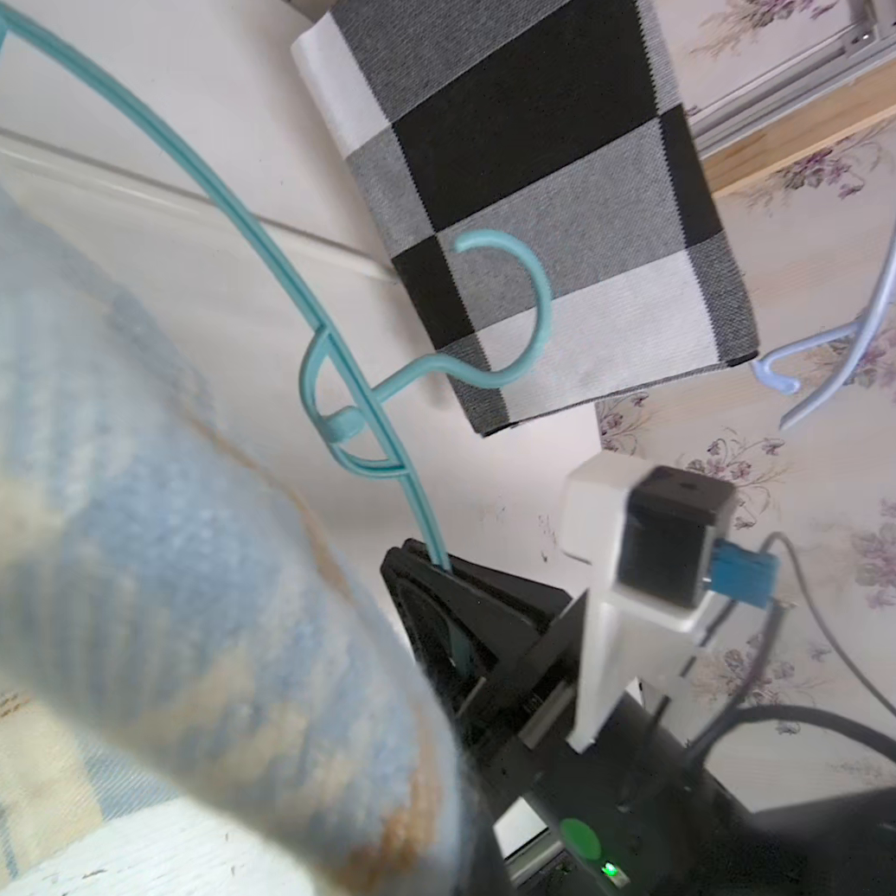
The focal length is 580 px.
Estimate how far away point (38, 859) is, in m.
0.272
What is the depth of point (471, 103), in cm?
36.6
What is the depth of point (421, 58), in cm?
36.3
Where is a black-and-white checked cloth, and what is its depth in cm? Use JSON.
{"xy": [485, 73], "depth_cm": 35.2}
